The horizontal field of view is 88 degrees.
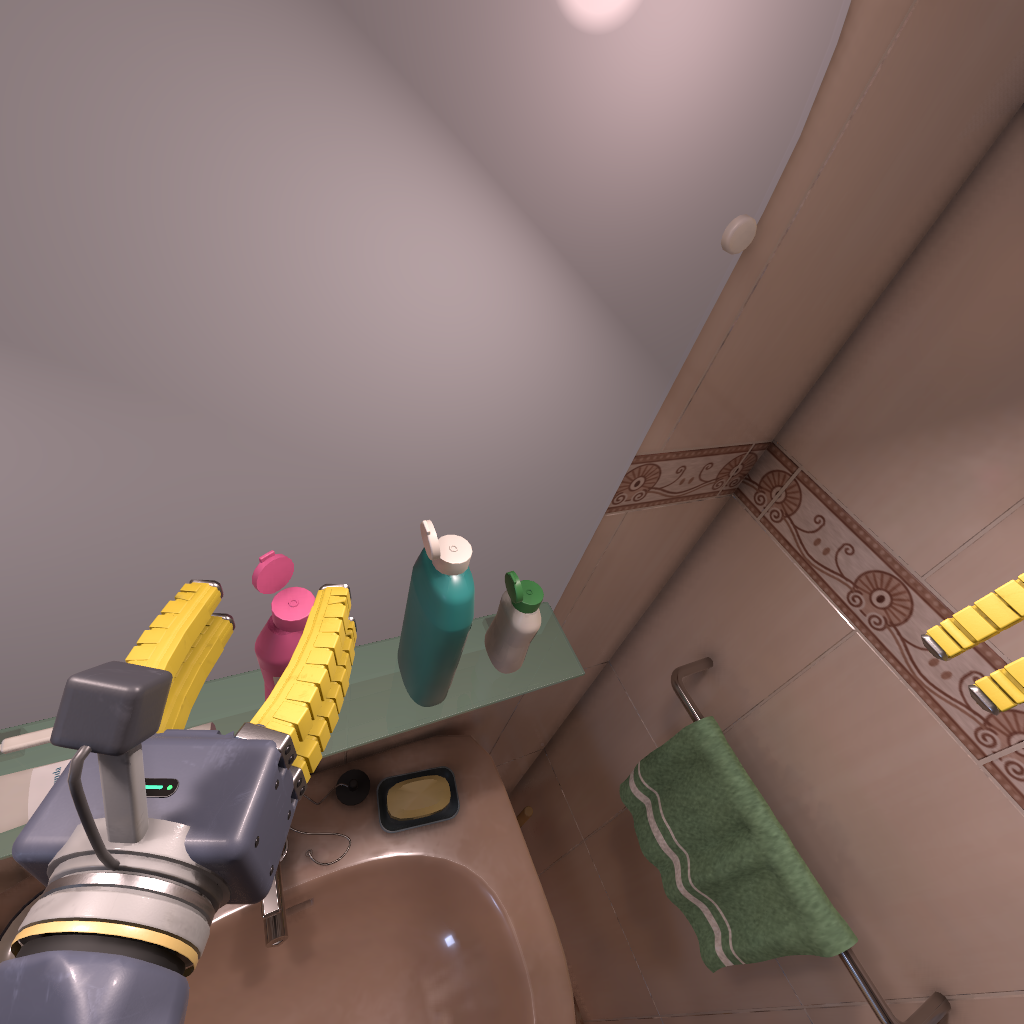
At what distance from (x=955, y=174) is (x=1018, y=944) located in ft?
2.244

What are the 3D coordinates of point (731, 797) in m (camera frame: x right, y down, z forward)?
(0.272, 0.353, 0.649)

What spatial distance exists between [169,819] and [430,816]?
2.308 ft

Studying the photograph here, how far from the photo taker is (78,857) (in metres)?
0.198

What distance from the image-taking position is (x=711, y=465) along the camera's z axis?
622 mm

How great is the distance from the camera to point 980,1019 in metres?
0.516

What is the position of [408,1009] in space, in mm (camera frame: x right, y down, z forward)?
(-148, 709, 748)

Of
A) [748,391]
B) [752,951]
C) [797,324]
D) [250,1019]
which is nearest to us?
[797,324]

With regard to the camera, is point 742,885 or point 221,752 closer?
point 221,752

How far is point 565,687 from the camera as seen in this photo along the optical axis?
1024mm

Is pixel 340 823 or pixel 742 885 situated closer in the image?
pixel 742 885

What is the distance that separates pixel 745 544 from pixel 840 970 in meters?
0.534

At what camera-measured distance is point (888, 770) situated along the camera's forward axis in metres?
0.565

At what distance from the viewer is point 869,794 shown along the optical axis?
0.587 metres

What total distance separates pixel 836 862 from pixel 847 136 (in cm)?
75.3

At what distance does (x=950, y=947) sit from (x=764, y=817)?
0.189 m

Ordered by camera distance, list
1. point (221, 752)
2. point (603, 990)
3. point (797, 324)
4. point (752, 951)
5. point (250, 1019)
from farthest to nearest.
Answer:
1. point (603, 990)
2. point (250, 1019)
3. point (752, 951)
4. point (797, 324)
5. point (221, 752)

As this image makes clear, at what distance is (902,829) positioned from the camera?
56.0 cm

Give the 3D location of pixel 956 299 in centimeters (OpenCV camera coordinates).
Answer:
(39.1, -18.7, 46.1)

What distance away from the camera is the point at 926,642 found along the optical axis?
282mm

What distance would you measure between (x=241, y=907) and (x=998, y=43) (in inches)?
45.04

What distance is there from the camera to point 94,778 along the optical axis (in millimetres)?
224
